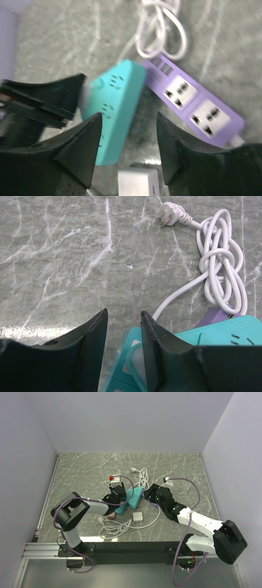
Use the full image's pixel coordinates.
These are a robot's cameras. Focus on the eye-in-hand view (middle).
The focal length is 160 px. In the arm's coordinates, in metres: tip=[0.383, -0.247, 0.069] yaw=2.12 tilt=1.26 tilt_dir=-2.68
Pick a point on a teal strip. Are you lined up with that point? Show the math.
Teal strip: at (213, 336)
Spot straight below the gripper: (115, 324)
Gap right in the image ≈ 0.080 m
Gap up in the image ≈ -0.020 m
Image right, in the arm's axes = (cos(yaw), sin(yaw)) = (cos(2.12), sin(2.12)) = (-0.522, 0.853)
Image up, in the arm's axes = (-sin(yaw), cos(yaw)) = (-0.853, -0.522)
Move = gap right × image right + gap up × image up = 0.080 × (-0.522, 0.853) + (-0.020) × (-0.853, -0.522) = (-0.025, 0.079) m
Target = tip + move = (0.383, -0.247) + (-0.025, 0.079) = (0.358, -0.168) m
Length of the move = √((-0.025)² + 0.079²) = 0.083 m
Lined up (within 0.02 m)? 0.083 ≥ 0.02, so no
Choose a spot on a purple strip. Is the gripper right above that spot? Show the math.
Purple strip: at (217, 316)
Spot straight below the gripper: (115, 324)
Gap right in the image ≈ 0.124 m
Gap up in the image ≈ 0.012 m
Image right, in the arm's axes = (cos(yaw), sin(yaw)) = (cos(2.12), sin(2.12)) = (-0.522, 0.853)
Image up, in the arm's axes = (-sin(yaw), cos(yaw)) = (-0.853, -0.522)
Move = gap right × image right + gap up × image up = 0.124 × (-0.522, 0.853) + 0.012 × (-0.853, -0.522) = (-0.075, 0.100) m
Target = tip + move = (0.383, -0.247) + (-0.075, 0.100) = (0.308, -0.147) m
Length of the move = √((-0.075)² + 0.100²) = 0.125 m
Lined up (within 0.02 m)? 0.125 ≥ 0.02, so no
